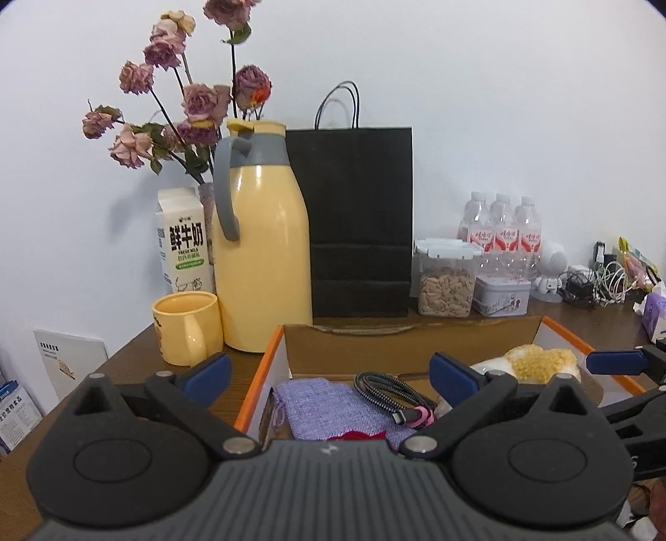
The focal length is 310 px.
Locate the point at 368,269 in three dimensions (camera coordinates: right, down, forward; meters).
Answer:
(0.063, -0.016, 0.530)

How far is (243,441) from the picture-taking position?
0.06 metres

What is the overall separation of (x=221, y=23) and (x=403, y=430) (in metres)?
0.51

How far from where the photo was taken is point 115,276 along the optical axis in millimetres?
670

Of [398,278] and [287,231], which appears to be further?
[398,278]

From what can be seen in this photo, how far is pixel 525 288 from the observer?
511mm

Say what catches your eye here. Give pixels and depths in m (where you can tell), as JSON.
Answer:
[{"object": "orange-rimmed cardboard box", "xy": [258, 375], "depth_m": 0.236}, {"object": "yellow mug", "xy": [187, 329], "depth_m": 0.334}, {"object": "braided cable", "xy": [391, 391]}, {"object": "red rose", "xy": [358, 436]}, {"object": "milk carton", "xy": [183, 241], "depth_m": 0.465}, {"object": "black paper bag", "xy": [358, 217], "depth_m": 0.514}]

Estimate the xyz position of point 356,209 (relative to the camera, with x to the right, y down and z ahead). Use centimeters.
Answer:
(4.2, -11.5, 51.1)

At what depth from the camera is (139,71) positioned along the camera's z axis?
14.28 inches

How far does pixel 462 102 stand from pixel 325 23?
0.34m

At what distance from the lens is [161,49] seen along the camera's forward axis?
0.988ft

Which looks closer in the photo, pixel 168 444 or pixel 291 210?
pixel 168 444

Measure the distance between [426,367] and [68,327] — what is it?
1030mm

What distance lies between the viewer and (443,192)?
60.1 cm

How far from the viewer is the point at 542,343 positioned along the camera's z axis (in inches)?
12.42

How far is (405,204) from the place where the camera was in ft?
1.63

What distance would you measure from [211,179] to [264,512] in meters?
0.57

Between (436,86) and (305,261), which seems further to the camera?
(436,86)
